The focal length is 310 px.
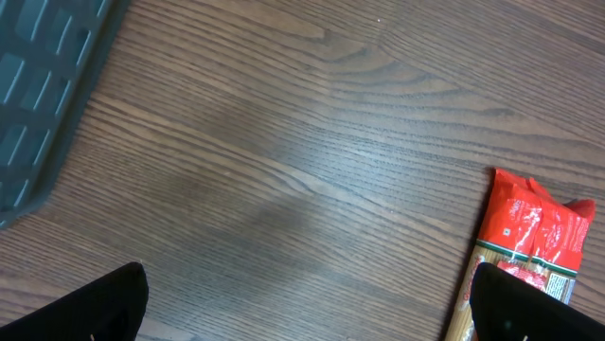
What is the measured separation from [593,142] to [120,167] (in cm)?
42.4

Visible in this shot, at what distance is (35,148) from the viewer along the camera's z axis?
20.5 cm

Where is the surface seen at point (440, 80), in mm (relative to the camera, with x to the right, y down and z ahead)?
(124, -80, 274)

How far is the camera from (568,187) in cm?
28.1

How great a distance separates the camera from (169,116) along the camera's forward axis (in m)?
0.258

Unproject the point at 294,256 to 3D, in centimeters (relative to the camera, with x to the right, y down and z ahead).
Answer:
(-0.7, 7.4, 26.4)

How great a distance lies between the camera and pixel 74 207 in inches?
9.90

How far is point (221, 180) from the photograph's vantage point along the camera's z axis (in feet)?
0.853

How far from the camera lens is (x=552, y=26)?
0.925ft

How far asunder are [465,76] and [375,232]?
163mm

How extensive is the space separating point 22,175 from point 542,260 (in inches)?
15.36

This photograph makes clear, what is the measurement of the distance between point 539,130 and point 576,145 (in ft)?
0.128

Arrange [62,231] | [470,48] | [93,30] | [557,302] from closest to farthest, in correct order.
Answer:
[557,302] < [93,30] < [62,231] < [470,48]

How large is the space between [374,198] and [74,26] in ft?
0.806

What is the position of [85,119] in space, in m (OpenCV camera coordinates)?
(-0.179, -0.042, 0.253)

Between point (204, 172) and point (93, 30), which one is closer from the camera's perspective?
point (93, 30)

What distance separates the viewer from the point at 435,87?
274 mm

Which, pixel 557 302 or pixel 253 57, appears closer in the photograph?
pixel 557 302

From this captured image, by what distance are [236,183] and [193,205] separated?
0.040 m

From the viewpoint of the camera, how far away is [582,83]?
0.283 metres

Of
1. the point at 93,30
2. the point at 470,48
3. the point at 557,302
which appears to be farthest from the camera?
the point at 470,48

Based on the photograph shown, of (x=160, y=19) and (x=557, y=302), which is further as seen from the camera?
(x=160, y=19)

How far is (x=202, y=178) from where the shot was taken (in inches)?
10.20
